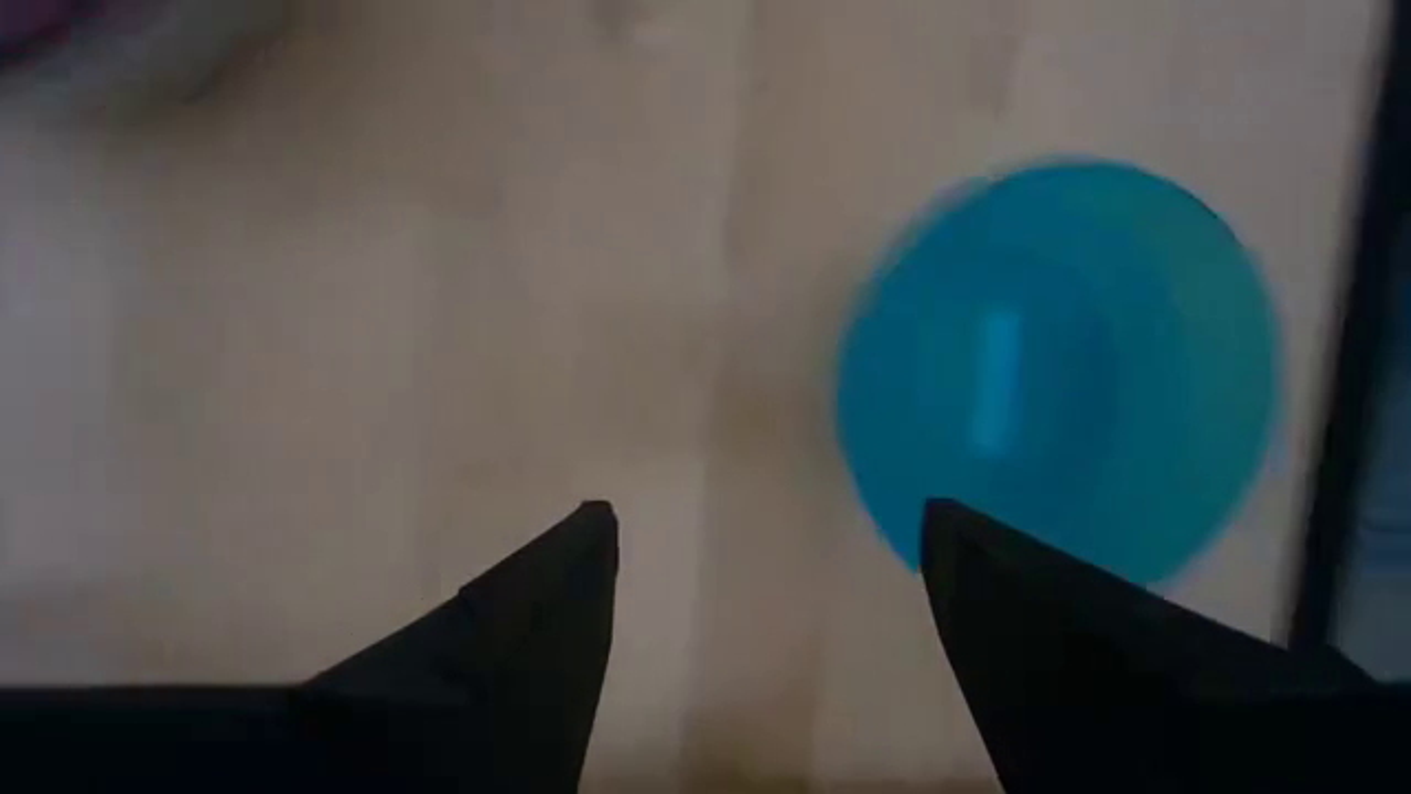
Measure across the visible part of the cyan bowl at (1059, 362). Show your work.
Actual size ≈ 14.3 cm
Opposite edges: (840, 352), (1279, 385)
Apparent size = √((1279 − 840)² + (385 − 352)²) = 440 px
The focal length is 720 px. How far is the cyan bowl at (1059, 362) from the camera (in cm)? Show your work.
Depth = focal length × actual size / apparent size = 720 × 14.3 / 440 = 23.4 cm
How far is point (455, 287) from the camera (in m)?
0.212
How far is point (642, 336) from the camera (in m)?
0.218
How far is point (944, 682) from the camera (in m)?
0.240
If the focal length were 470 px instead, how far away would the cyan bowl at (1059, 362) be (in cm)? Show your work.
Depth = focal length × actual size / apparent size = 470 × 14.3 / 440 = 15.3 cm
